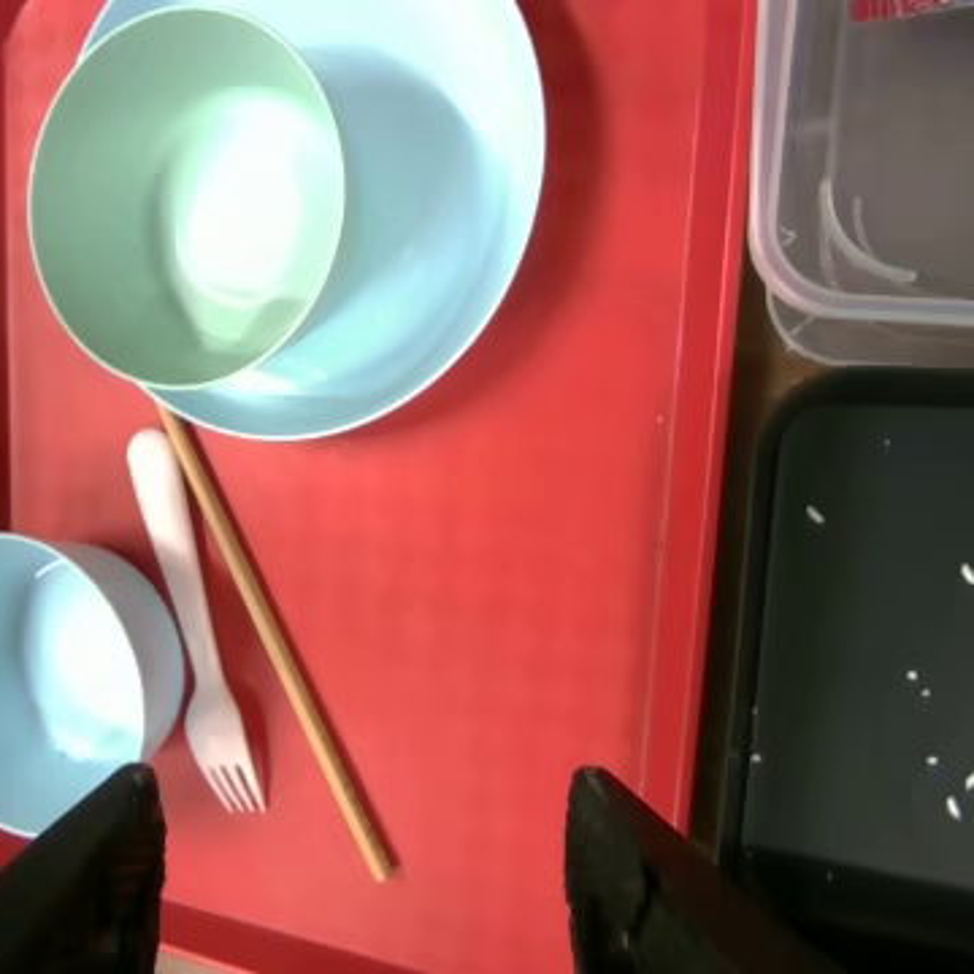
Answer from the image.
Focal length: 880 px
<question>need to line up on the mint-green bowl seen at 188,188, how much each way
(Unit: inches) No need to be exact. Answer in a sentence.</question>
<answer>To aim the arm at the mint-green bowl seen at 188,188, jog it 3 inches left and 1 inch up.</answer>
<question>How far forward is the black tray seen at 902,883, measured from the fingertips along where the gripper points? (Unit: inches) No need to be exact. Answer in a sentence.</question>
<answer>The gripper's remaining advance to be level with the black tray seen at 902,883 is 5 inches.</answer>
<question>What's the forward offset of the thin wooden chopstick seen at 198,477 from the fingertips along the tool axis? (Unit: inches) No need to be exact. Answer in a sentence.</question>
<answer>Ignoring sideways offset, the thin wooden chopstick seen at 198,477 is ahead of the fingertips along the gripper's pointing direction by 9 inches.</answer>
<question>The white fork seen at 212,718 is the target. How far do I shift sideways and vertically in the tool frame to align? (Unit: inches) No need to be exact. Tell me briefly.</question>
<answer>Move the gripper 2 inches left and 6 inches down.</answer>
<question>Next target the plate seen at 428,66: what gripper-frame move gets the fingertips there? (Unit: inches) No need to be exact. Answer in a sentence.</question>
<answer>For the tool tip to get to the plate seen at 428,66, move it 1 inch right, 3 inches up and 10 inches forward.</answer>
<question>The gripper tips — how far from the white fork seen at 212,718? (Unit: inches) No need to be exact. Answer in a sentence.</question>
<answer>The separation between the fingertips and the white fork seen at 212,718 measures 10 inches.</answer>
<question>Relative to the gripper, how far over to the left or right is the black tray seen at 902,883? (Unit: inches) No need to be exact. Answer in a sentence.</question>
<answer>Centering the tool tip on the black tray seen at 902,883 calls for a sideways translation of 7 inches right.</answer>
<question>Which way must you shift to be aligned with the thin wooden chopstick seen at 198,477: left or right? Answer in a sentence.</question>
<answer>To reach the thin wooden chopstick seen at 198,477, the hand has to go left.</answer>
